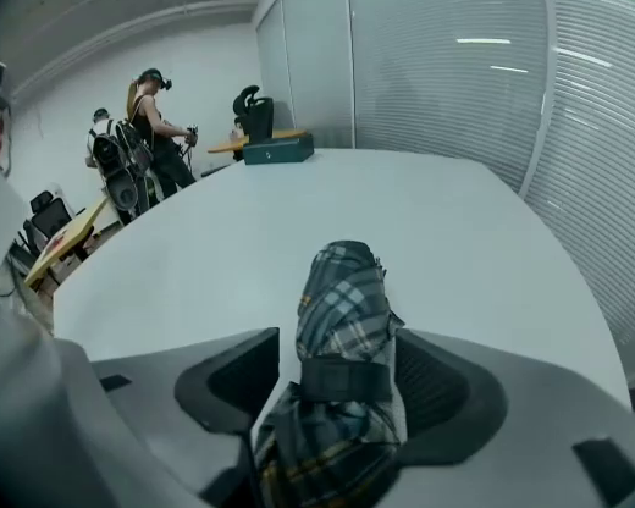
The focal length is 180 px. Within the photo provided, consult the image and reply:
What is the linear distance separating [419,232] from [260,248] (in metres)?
0.228

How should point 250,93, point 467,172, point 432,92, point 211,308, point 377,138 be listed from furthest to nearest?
point 377,138
point 250,93
point 432,92
point 467,172
point 211,308

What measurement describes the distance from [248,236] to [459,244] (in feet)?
1.018

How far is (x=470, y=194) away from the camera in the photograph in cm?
31.0

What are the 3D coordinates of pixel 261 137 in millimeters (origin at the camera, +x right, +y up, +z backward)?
(-301, 594, -832)

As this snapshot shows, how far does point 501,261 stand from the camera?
0.175 meters

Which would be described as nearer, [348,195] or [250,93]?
[348,195]

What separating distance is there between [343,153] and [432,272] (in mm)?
581

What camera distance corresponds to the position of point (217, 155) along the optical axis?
2.188m

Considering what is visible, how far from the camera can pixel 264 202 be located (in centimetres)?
37.0

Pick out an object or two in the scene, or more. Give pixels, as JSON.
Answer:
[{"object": "umbrella", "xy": [343, 298]}]

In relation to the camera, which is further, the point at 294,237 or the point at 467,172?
the point at 467,172

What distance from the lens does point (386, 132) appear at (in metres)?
0.843

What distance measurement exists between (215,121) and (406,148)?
242.9 centimetres

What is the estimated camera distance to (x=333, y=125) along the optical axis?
45.98 inches

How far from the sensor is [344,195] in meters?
0.348

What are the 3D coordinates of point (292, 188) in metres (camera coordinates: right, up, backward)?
(-0.059, 0.149, -0.406)

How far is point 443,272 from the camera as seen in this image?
18.2 cm
